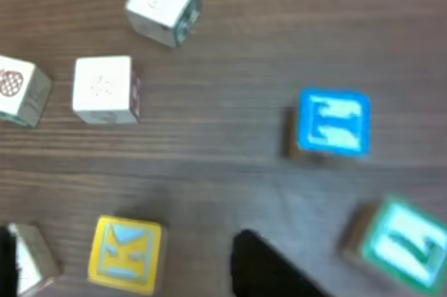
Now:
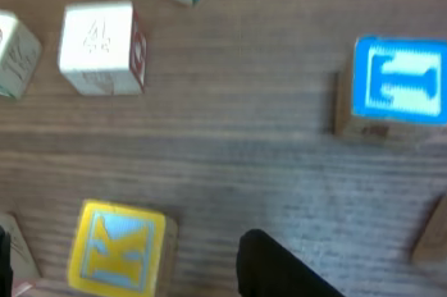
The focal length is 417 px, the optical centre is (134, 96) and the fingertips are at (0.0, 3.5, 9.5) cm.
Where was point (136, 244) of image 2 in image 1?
[139, 247]
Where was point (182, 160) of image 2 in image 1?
[170, 179]
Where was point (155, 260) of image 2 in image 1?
[154, 259]
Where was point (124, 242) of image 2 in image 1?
[130, 245]
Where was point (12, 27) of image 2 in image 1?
[30, 72]
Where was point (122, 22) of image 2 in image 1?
[122, 72]
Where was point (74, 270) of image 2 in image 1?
[93, 268]
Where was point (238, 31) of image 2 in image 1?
[213, 71]
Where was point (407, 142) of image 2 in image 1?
[341, 165]
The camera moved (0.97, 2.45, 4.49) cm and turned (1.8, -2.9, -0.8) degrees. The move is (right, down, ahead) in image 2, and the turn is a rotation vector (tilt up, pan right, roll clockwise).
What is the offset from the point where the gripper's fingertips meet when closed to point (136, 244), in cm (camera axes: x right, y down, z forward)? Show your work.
Match in image 1: (139, 247)
Lens distortion: small
Without the rotation = (139, 247) rotated by (-1.8, 2.9, 0.8) degrees = (158, 262)
Parallax in x = 158 - 136 = 22 px
Pixels from centre = 158 - 134 = 24 px
Depth = (focal length * move right - pixels from centre * move ahead) / parallax = (417 * 0.97 - 24 * 4.49) / 22 = (404.49 - 107.76) / 22 = 296.73 / 22 = 13.5 cm
Right of the camera = (x - centre x) * depth / focal length = (136 - 134) * 13.5 / 417 = 0.1 cm
Down from the camera = (y - centre y) * depth / focal length = (244 - 96) * 13.5 / 417 = 4.8 cm
From the fingertips = (right, down, depth) - fingertips = (0.1, 4.8, 13.5) - (0.0, 3.5, 9.5) = (0.1, 1.3, 4.0) cm
Between the fingers? no
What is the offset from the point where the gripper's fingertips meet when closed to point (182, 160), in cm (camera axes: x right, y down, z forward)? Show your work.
Match in image 1: (170, 179)
Lens distortion: small
Without the rotation = (170, 179) rotated by (-1.8, 2.9, 0.8) degrees = (190, 194)
Parallax in y = 194 - 160 = 34 px
Pixels from centre = 194 - 96 = 98 px
Depth = (focal length * move down - pixels from centre * move ahead) / parallax = (417 * 2.45 - 98 * 4.49) / 34 = (1021.65 - 440.02) / 34 = 581.63 / 34 = 17.1 cm
Right of the camera = (x - centre x) * depth / focal length = (182 - 134) * 17.1 / 417 = 2.0 cm
Down from the camera = (y - centre y) * depth / focal length = (160 - 96) * 17.1 / 417 = 2.6 cm
From the fingertips = (right, down, depth) - fingertips = (2.0, 2.6, 17.1) - (0.0, 3.5, 9.5) = (2.0, -0.9, 7.6) cm
Between the fingers? no
